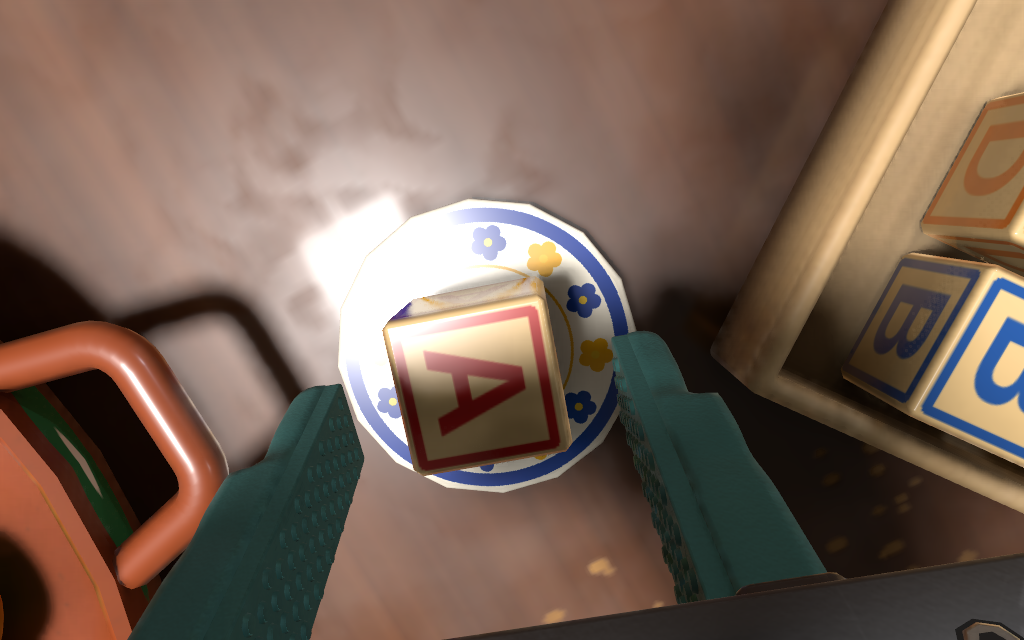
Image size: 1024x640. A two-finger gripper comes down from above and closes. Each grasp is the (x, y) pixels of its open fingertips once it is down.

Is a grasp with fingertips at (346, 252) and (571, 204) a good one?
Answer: No

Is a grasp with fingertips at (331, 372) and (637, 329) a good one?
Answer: Yes

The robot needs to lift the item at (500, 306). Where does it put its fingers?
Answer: [[376, 379], [595, 338]]

